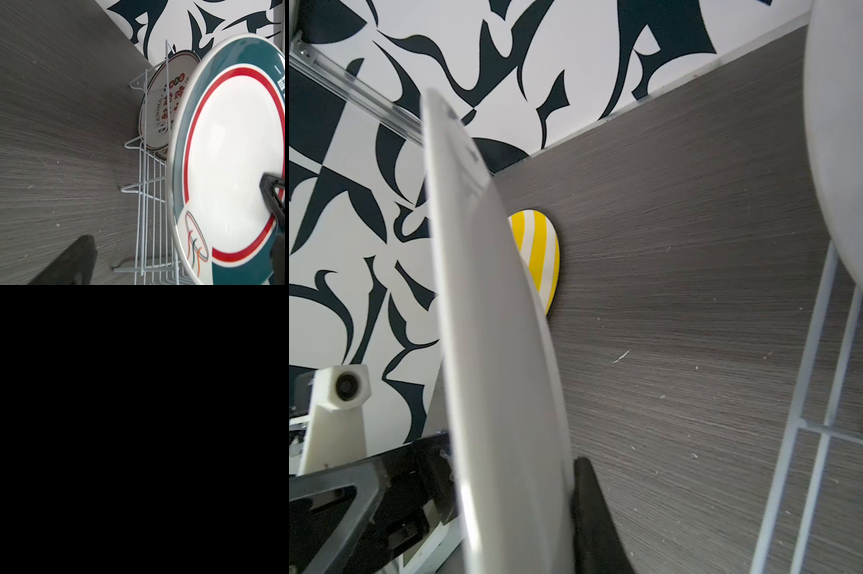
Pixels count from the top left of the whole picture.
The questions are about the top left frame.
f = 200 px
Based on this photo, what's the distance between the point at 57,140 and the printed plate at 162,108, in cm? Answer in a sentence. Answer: The straight-line distance between the point at 57,140 and the printed plate at 162,108 is 21.7 cm.
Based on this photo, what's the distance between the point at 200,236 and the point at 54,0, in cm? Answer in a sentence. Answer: The straight-line distance between the point at 200,236 and the point at 54,0 is 38.3 cm.
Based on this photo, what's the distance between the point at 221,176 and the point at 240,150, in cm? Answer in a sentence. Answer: The straight-line distance between the point at 221,176 and the point at 240,150 is 3.5 cm.
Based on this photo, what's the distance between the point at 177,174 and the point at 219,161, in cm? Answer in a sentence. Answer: The straight-line distance between the point at 177,174 and the point at 219,161 is 6.5 cm.
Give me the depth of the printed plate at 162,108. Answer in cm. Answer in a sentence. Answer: The z-distance from the camera to the printed plate at 162,108 is 42.7 cm.
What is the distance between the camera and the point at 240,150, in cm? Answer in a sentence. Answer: Along the camera's viewing axis, the point at 240,150 is 18.0 cm out.
